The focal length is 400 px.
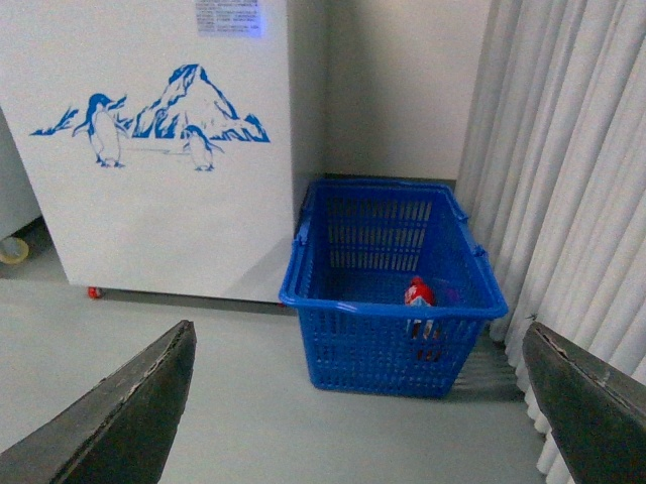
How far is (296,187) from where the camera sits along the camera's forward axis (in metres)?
0.739

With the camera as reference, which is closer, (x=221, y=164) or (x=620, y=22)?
(x=620, y=22)

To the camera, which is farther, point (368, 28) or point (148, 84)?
point (368, 28)

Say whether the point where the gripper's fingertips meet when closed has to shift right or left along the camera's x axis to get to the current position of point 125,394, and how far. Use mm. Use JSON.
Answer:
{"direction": "left", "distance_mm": 44}

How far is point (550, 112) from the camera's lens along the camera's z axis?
23.47 inches

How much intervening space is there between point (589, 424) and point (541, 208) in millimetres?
647

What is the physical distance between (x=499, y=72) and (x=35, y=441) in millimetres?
921

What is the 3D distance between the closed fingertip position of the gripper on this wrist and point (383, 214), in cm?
84.0

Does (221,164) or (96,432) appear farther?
(221,164)

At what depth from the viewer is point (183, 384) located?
93mm

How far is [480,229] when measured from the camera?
87.1 cm

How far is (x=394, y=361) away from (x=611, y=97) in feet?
1.573

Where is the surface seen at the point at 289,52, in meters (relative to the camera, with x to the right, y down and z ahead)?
(-0.051, -0.293, 0.603)

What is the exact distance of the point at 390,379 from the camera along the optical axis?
0.709 meters

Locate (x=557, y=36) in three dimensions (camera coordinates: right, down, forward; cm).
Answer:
(34.3, -30.8, 58.3)

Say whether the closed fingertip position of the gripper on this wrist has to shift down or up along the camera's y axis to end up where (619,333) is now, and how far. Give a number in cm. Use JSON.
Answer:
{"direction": "down", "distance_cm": 7.9}

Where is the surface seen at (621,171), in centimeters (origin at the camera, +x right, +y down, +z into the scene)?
(34.0, -8.6, 45.5)

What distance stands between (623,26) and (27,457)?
23.66 inches

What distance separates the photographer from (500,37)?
0.777 meters

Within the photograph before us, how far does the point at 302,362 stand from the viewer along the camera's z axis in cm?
78.6

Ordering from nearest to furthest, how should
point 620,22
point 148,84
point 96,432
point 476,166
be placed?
point 96,432
point 620,22
point 148,84
point 476,166

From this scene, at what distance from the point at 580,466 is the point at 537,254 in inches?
25.54

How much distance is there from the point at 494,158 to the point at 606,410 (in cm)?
81.8

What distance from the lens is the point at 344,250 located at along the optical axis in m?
0.973

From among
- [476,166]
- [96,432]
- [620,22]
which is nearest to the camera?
[96,432]

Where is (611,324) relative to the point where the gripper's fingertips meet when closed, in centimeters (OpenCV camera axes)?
(33.5, 7.0, 37.3)

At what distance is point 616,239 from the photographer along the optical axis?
1.524ft
